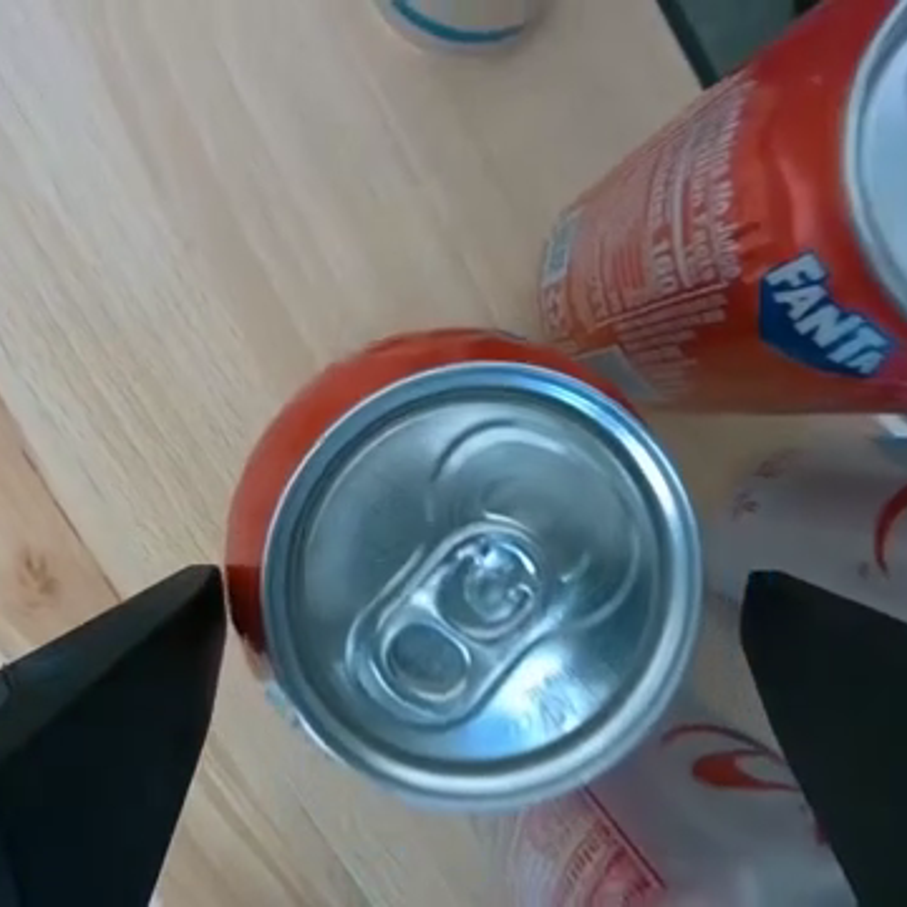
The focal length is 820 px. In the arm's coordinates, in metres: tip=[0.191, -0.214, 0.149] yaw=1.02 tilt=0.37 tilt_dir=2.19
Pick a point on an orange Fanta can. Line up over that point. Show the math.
Orange Fanta can: pixel (467, 593)
Where the gripper would land: (488, 604)
Offset right in the picture ≈ -0.004 m
Offset up in the picture ≈ 0.002 m
Picture right, in the arm's axes = (cos(yaw), sin(yaw)) = (cos(1.02), sin(1.02)) = (0.523, 0.852)
Picture up, in the arm's axes = (-sin(yaw), cos(yaw)) = (-0.852, 0.523)
Move = offset right * picture right + offset up * picture up = -0.004 * (0.523, 0.852) + 0.002 * (-0.852, 0.523) = (-0.004, -0.002) m
Goal = tip + move = (0.191, -0.214) + (-0.004, -0.002) = (0.187, -0.216) m
Length of the move = sqrt((-0.004)^2 + (-0.002)^2) = 0.004 m
Already lined up (within 0.02 m)? 0.004 < 0.02, so yes
